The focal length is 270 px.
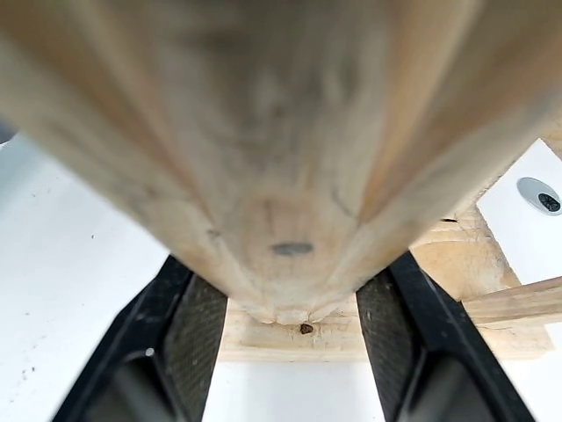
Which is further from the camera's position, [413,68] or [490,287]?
[490,287]

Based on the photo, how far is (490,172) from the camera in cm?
5.1

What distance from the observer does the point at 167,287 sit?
0.202 feet

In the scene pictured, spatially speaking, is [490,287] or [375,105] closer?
[375,105]

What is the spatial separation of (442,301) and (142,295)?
0.07 m

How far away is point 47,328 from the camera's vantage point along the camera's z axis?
17.7 cm

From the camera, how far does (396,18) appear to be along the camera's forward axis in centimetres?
3.1

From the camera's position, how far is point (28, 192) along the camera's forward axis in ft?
0.74

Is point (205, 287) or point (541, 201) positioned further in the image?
point (541, 201)

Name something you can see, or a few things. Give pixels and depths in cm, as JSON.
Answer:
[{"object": "small round disc", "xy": [540, 195], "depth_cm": 31.3}]

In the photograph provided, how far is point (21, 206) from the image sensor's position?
21.9cm

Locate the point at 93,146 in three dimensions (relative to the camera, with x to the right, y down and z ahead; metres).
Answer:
(-0.030, -0.011, 0.041)

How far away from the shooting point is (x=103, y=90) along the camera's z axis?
0.04 m

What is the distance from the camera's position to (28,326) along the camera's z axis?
0.18 m

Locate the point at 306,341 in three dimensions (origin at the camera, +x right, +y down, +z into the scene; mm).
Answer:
(12, 72, 158)

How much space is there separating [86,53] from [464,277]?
0.22 meters

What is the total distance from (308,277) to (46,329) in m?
0.21
